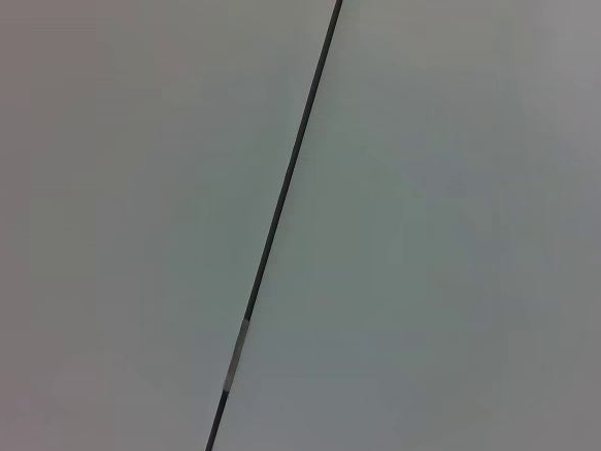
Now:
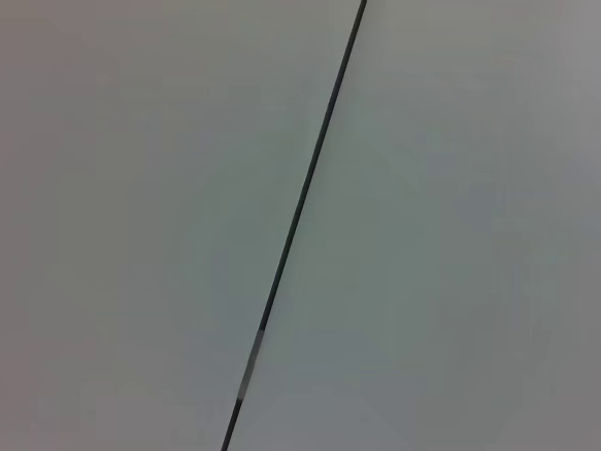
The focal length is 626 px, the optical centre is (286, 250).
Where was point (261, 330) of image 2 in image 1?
[246, 320]
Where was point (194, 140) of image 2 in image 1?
[173, 131]
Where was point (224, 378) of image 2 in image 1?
[209, 371]
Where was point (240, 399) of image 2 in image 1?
[226, 391]
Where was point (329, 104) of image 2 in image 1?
[310, 92]
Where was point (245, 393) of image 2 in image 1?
[232, 384]
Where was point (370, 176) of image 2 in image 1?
[353, 165]
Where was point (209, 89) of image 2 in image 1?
[188, 78]
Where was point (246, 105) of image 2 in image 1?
[226, 94]
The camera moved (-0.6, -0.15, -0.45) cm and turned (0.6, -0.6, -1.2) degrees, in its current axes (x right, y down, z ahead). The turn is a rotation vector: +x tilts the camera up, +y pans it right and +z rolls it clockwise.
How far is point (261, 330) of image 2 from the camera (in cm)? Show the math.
Same point in image 1: (246, 320)
Lens distortion: small
With the camera's turn undone = (246, 320) rotated by (-0.6, 0.6, 1.2) degrees = (251, 326)
Parallax in x = 251 - 261 = -10 px
Pixels from centre = 251 - 286 = -35 px
Depth = (focal length * move right - pixels from centre * move ahead) / parallax = (626 * (-0.6) - (-35) * (-0.45)) / (-10) = (-375.6 - 15.75) / (-10) = -391.35 / (-10) = 39.1 cm
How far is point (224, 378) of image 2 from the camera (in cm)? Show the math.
Same point in image 1: (209, 371)
Lens distortion: small
With the camera's turn undone = (209, 371) rotated by (-0.6, 0.6, 1.2) degrees = (213, 376)
Parallax in x = 213 - 224 = -11 px
Pixels from centre = 213 - 286 = -73 px
Depth = (focal length * move right - pixels from centre * move ahead) / parallax = (626 * (-0.6) - (-73) * (-0.45)) / (-11) = (-375.6 - 32.85) / (-11) = -408.45 / (-11) = 37.1 cm
